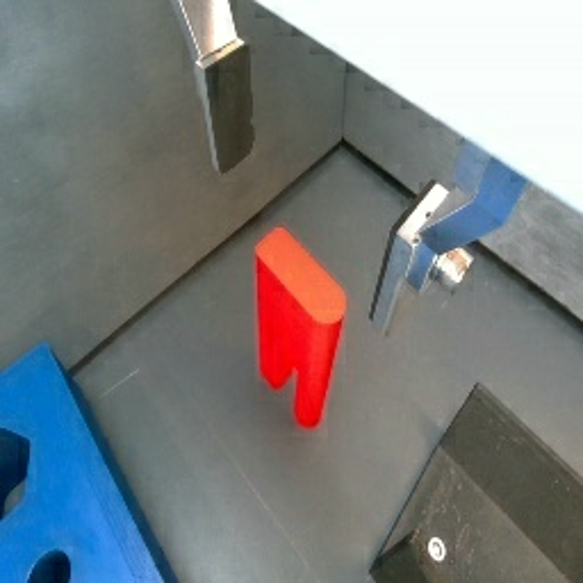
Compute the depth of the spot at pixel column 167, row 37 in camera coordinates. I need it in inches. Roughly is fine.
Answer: about 11 inches
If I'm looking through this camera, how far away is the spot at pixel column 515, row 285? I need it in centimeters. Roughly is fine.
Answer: about 31 centimeters
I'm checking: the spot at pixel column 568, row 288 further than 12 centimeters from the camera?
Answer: yes
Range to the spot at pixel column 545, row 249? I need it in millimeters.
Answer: about 293 millimeters
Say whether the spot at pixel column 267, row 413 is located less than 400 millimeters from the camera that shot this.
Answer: yes
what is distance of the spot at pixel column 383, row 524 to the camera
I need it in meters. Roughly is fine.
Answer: about 0.22 meters
